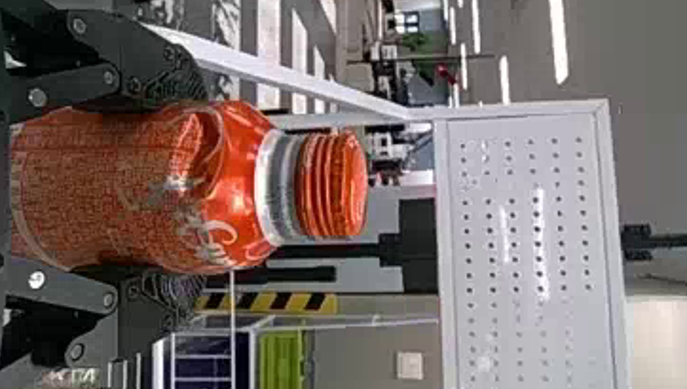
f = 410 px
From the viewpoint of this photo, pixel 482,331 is 44.5cm away.
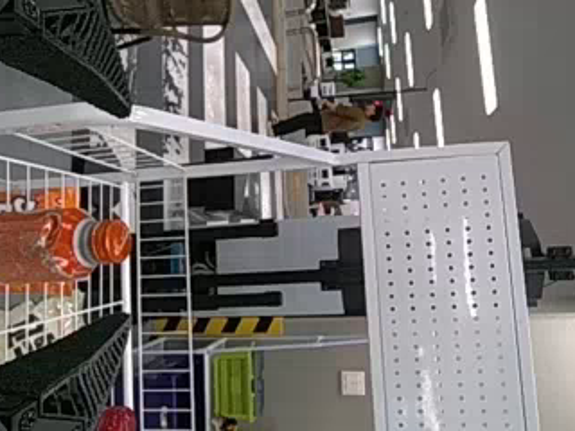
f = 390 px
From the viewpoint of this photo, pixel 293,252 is 214.0cm away.
